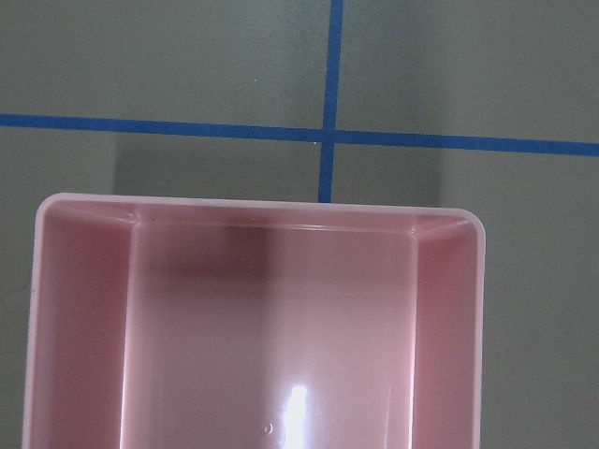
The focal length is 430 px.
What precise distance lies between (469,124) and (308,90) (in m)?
0.129

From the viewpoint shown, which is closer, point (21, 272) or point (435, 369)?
point (435, 369)

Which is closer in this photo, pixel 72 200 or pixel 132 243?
pixel 72 200

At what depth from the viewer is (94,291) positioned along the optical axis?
29.6 centimetres

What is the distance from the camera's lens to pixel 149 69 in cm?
34.6

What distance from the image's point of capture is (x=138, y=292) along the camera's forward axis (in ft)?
1.110

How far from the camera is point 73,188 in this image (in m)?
0.345

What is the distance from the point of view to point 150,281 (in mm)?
338

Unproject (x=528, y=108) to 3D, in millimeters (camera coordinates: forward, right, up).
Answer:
(336, 177, 89)

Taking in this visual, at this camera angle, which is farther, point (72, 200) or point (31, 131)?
point (31, 131)

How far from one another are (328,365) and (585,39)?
12.74 inches

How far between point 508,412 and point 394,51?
0.963 feet

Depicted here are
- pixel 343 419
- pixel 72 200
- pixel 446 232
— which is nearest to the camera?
pixel 72 200

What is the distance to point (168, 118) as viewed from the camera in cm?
34.4

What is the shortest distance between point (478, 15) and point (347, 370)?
29.6 centimetres

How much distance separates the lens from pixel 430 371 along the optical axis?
0.304 metres

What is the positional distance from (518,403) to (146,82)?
384 mm

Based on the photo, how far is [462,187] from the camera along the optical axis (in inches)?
13.24

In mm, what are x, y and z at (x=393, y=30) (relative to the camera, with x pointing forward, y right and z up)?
(341, 73, 152)

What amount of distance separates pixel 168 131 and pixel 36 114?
4.29 inches

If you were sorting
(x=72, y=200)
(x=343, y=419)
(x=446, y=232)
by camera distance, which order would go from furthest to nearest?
(x=343, y=419)
(x=446, y=232)
(x=72, y=200)

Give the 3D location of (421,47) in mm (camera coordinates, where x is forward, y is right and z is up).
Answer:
(340, 95, 138)

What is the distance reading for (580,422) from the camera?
329mm
